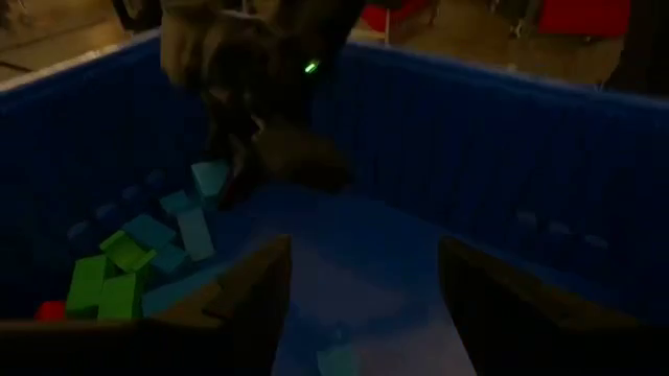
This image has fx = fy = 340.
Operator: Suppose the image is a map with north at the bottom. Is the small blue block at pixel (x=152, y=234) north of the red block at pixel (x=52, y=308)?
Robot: No
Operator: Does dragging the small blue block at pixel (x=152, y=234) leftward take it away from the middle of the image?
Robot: Yes
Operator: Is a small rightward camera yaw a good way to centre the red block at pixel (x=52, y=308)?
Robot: No
